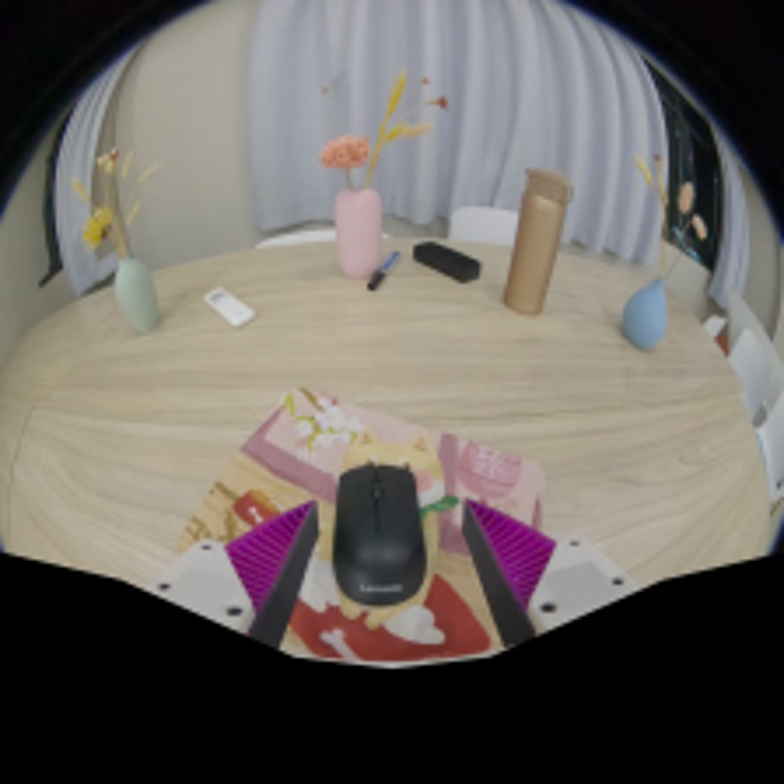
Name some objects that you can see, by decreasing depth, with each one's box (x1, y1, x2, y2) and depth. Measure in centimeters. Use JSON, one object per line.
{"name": "white chair", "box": [448, 206, 518, 245], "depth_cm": 92.0}
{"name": "black case", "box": [413, 242, 480, 284], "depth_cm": 48.4}
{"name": "blue and black pen", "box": [368, 252, 399, 290], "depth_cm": 46.9}
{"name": "white remote control", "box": [203, 287, 256, 326], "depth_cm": 41.4}
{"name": "pink vase", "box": [336, 189, 382, 280], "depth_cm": 38.2}
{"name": "brown bottle", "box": [504, 168, 574, 315], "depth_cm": 29.5}
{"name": "orange flower", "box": [318, 136, 371, 168], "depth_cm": 29.2}
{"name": "colorful mouse pad", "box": [178, 388, 546, 665], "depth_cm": 24.5}
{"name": "black computer mouse", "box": [332, 466, 427, 606], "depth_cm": 15.8}

